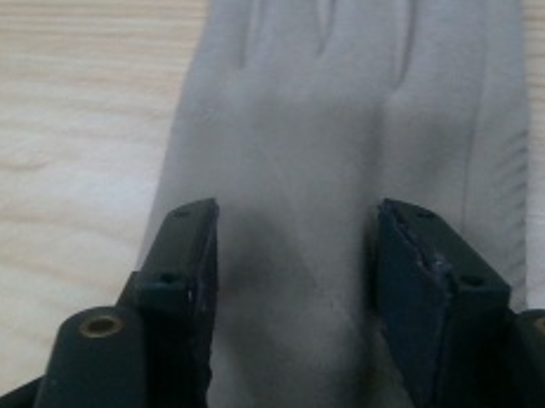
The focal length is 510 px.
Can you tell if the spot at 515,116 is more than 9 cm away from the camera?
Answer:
yes
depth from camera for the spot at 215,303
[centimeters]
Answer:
9.1
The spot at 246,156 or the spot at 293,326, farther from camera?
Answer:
spot at 246,156
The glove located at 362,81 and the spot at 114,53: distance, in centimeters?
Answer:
7.5
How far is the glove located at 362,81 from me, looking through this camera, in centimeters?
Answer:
12.8
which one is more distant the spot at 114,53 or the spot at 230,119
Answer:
spot at 114,53
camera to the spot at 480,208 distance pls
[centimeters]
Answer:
10.8
